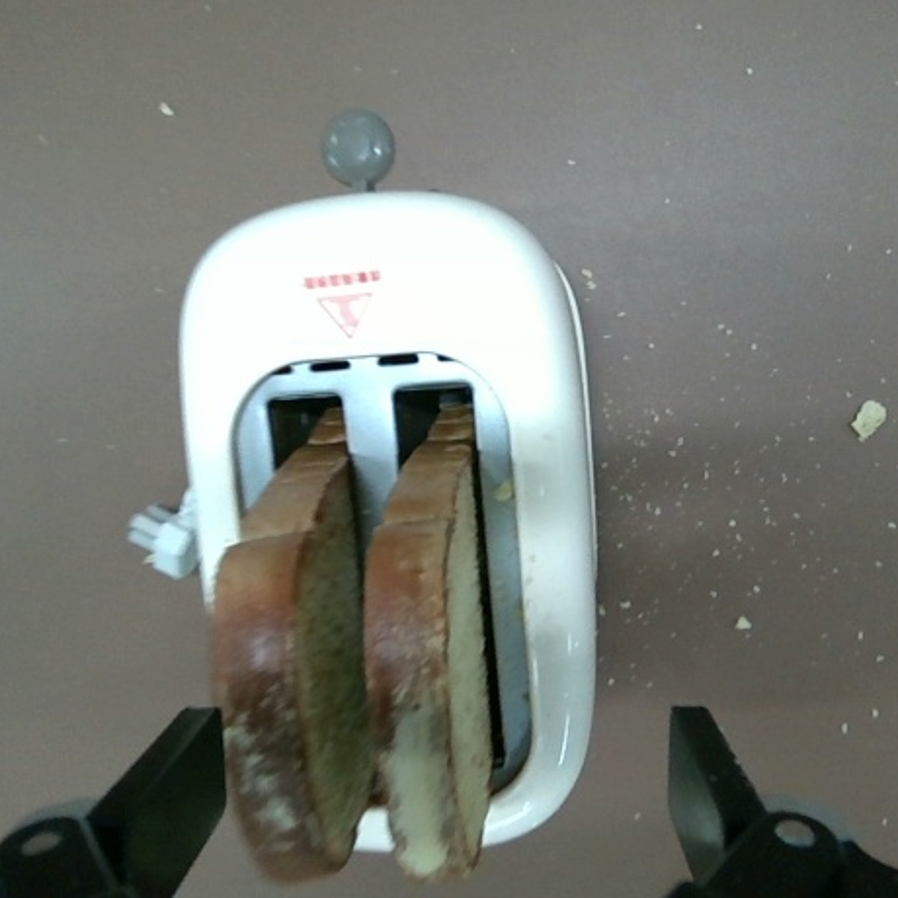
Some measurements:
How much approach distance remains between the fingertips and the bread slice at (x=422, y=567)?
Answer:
Along the tool axis, the bread slice at (x=422, y=567) sits beyond the tool tip by 1.2 cm.
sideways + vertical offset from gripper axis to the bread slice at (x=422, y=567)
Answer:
The in-plane displacement from the gripper axis to the bread slice at (x=422, y=567) amounts to 0.7 cm left and 3.2 cm up.
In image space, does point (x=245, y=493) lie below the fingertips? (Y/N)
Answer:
N.
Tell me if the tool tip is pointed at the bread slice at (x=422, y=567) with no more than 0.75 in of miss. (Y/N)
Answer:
N
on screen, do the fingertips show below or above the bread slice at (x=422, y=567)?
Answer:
In the image, the fingertips are below the bread slice at (x=422, y=567).
